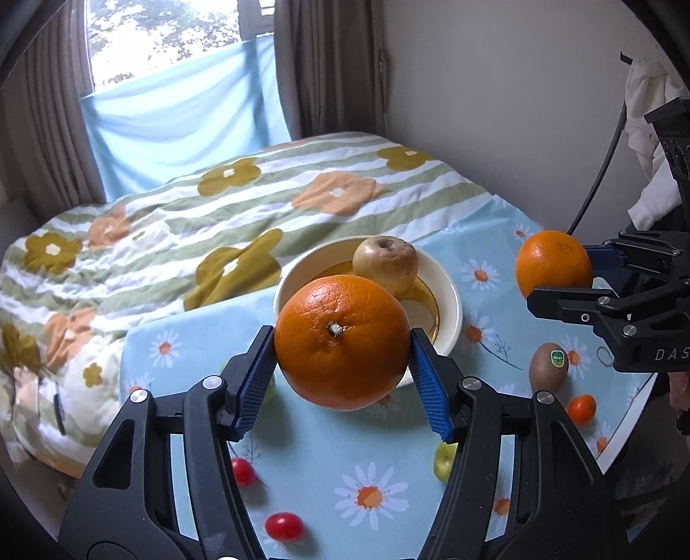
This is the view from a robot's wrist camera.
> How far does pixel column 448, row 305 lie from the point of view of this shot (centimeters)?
27.5
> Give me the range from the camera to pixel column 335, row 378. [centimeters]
8.8
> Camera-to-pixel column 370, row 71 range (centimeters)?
116.9
